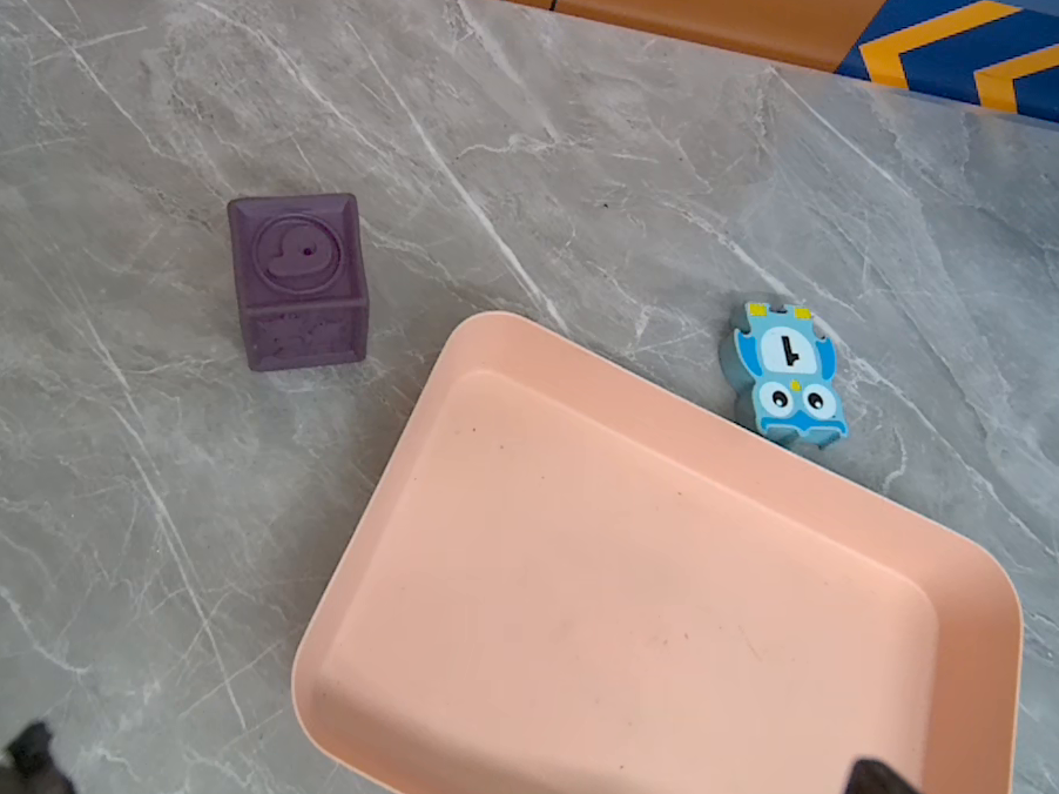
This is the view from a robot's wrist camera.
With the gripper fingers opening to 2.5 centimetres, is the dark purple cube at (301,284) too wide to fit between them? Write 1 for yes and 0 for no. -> 1
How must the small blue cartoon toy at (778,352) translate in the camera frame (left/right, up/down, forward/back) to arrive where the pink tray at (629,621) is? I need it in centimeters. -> 8.5 centimetres to the left / 11.1 centimetres down / 4.8 centimetres back.
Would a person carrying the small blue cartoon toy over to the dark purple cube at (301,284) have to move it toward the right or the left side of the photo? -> Left.
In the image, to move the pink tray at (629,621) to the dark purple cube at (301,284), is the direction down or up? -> Up.
